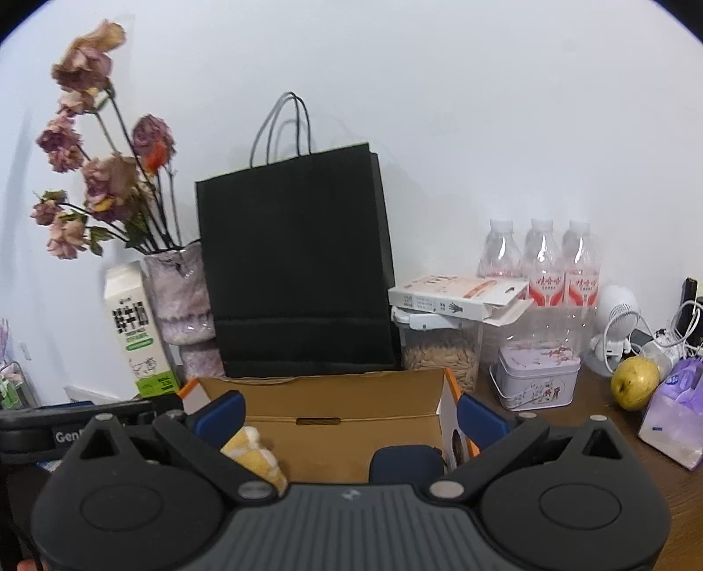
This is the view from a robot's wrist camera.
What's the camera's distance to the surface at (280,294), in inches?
Somewhere near 16.1 inches.
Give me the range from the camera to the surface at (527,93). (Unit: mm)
Roughly 341 millimeters.
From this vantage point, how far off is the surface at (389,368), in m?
It's about 0.410 meters away.
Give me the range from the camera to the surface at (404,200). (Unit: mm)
It's roughly 445 millimeters from the lens.
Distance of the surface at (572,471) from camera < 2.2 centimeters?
No
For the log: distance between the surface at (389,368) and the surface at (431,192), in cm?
Roughly 25.3 centimeters in a straight line.
